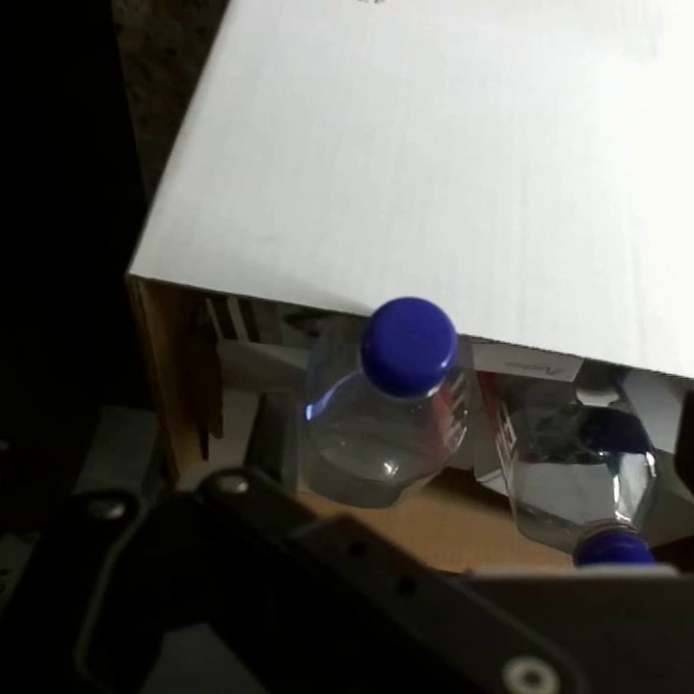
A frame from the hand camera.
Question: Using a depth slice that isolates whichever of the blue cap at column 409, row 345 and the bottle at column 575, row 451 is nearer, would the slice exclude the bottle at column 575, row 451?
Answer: Yes

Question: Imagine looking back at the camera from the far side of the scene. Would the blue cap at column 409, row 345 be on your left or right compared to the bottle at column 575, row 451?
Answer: Right

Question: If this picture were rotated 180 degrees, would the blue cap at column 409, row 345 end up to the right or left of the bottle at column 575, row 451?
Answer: Right

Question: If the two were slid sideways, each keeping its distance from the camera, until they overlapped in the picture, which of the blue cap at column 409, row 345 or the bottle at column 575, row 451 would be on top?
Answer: The blue cap

